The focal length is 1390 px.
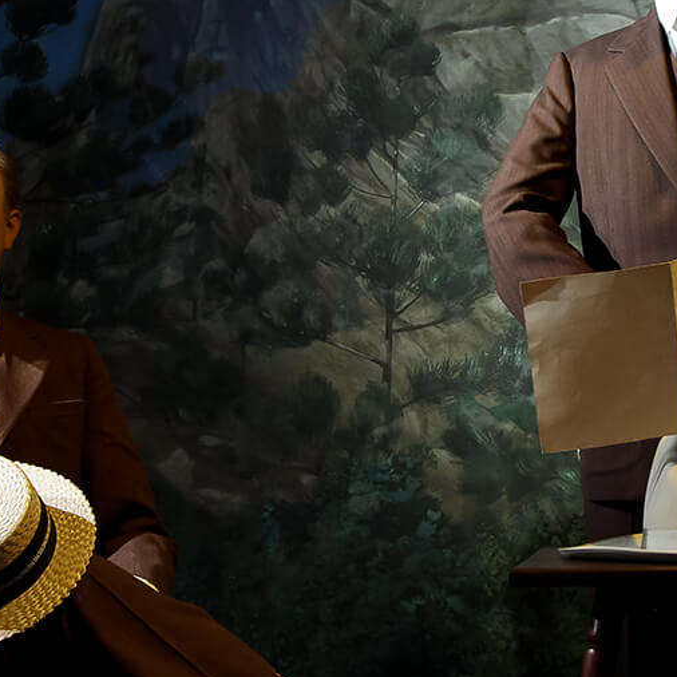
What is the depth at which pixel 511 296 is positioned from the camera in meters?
2.51

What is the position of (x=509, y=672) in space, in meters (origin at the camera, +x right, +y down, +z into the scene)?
(0.45, 0.89, 3.67)

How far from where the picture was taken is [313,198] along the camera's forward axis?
12.7 ft

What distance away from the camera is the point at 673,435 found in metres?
2.23

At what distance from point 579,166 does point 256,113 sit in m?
1.50

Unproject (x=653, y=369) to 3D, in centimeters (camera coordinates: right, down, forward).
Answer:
(49, 5, 215)

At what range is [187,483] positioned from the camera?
3851mm

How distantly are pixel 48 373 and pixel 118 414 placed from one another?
0.18 m

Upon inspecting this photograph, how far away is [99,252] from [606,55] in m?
1.81

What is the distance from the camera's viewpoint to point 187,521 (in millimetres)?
3849

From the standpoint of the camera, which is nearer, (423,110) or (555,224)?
(555,224)

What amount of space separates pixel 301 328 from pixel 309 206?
34 cm

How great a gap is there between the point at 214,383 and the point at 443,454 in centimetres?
66

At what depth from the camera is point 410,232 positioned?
3824 millimetres

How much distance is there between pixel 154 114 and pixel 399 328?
924mm

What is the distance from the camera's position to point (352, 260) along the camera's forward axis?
3.84m

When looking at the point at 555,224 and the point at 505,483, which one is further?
the point at 505,483

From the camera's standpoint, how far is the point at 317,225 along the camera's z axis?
3.85 m

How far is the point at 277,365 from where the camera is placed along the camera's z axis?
384 centimetres

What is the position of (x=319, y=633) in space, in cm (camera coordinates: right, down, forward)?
(-5, 80, 377)

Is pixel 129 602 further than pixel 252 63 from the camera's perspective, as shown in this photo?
No
